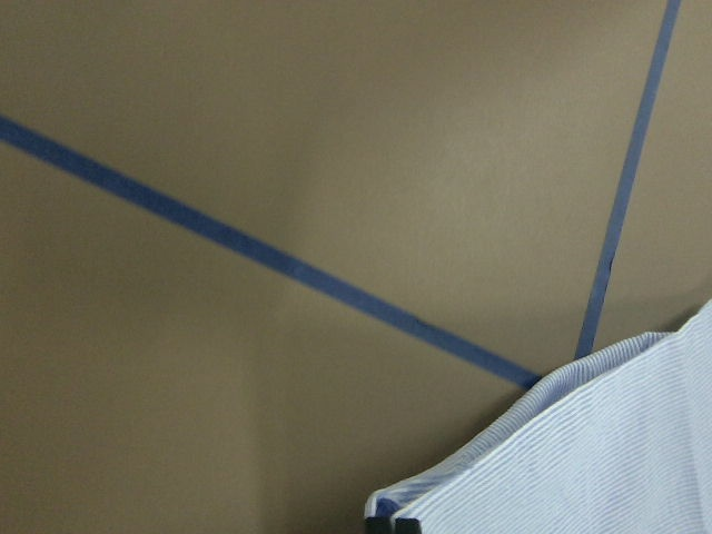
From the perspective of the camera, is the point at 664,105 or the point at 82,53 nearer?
the point at 82,53

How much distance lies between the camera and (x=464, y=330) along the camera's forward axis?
0.878 ft

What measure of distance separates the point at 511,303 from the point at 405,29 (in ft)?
0.526

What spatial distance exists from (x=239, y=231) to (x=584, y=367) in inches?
7.52

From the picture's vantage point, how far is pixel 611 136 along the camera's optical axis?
0.319 metres

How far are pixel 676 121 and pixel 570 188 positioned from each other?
10.5 cm

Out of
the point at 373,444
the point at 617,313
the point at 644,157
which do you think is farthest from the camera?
the point at 644,157

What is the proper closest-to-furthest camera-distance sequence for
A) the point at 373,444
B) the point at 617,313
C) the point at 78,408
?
the point at 78,408 < the point at 373,444 < the point at 617,313

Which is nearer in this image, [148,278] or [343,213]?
[148,278]

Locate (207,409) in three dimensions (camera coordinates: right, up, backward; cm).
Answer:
(-6.5, -6.1, -22.6)

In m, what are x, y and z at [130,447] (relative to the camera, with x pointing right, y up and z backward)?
(-0.095, -0.074, -0.216)

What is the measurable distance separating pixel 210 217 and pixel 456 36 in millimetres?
174

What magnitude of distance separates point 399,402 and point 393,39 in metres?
0.192

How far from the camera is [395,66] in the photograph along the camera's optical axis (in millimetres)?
279

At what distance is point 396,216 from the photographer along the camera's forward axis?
0.866 ft

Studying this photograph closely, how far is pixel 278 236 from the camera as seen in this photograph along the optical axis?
0.245 meters

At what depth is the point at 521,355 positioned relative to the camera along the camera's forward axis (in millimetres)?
275

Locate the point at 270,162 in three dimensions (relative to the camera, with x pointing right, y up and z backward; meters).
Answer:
(-0.041, 0.051, -0.249)

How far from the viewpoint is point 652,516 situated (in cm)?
27.2

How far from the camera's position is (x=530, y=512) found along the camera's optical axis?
0.236 m

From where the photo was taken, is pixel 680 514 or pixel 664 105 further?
pixel 664 105

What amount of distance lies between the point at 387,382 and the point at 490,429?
0.052 metres

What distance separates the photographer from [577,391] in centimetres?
25.8
